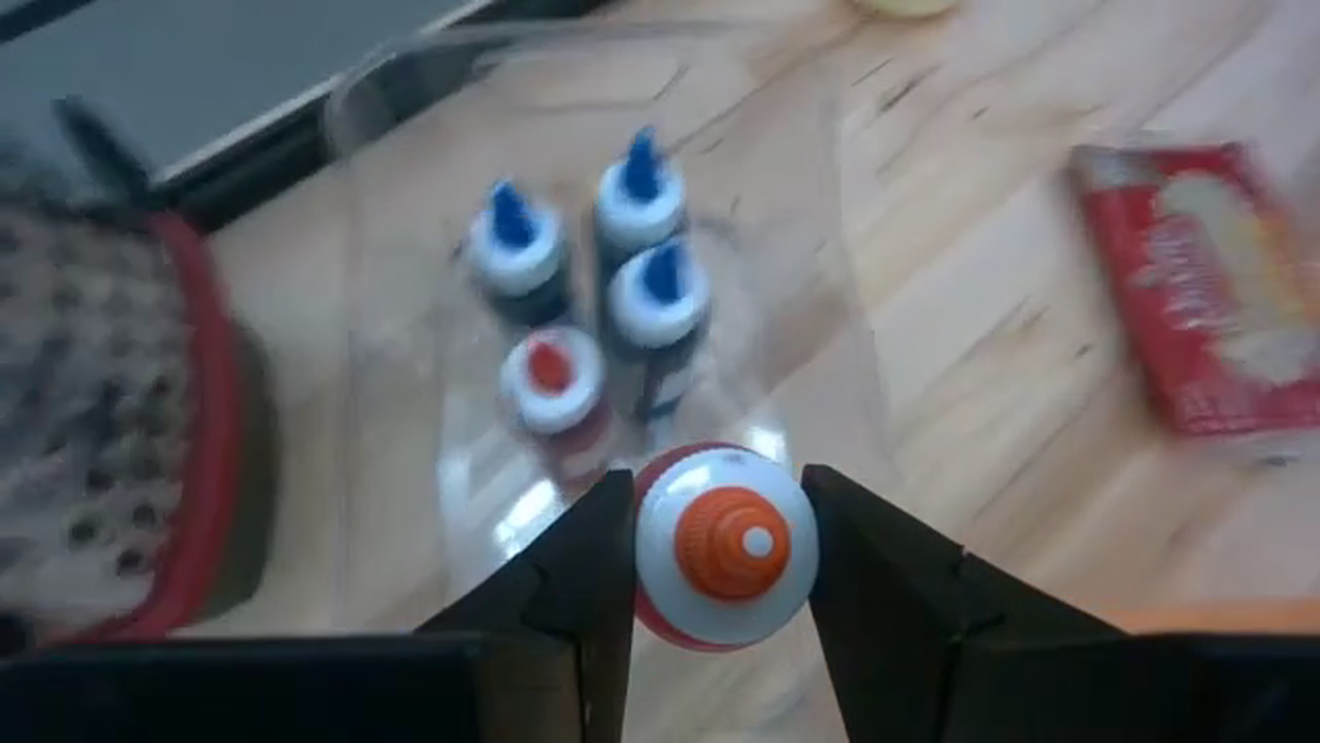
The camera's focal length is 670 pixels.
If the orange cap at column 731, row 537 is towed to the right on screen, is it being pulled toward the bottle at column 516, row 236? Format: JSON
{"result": "no"}

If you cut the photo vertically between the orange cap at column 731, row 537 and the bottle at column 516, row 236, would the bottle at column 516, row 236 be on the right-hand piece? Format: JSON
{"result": "no"}

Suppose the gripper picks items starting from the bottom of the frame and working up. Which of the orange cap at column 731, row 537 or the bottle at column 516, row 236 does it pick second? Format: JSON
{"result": "the bottle"}

